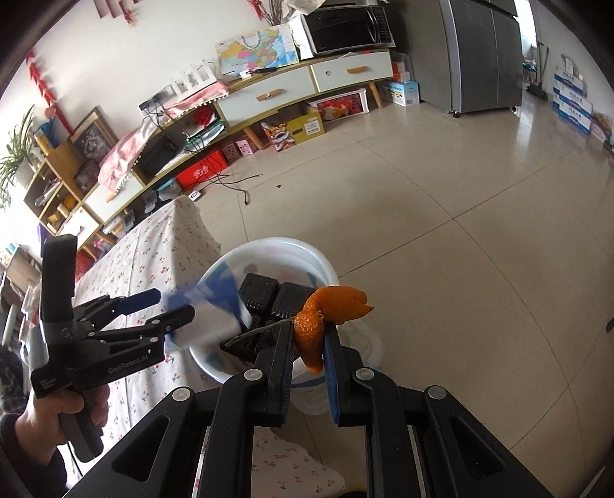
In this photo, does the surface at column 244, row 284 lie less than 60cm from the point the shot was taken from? Yep.
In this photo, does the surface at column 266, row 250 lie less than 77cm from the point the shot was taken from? Yep.
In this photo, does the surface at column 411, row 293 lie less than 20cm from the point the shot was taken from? Nope.
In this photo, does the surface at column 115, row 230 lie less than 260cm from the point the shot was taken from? Yep.
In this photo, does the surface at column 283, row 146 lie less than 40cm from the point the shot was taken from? Nope.
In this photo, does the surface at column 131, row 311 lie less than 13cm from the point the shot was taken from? Nope.
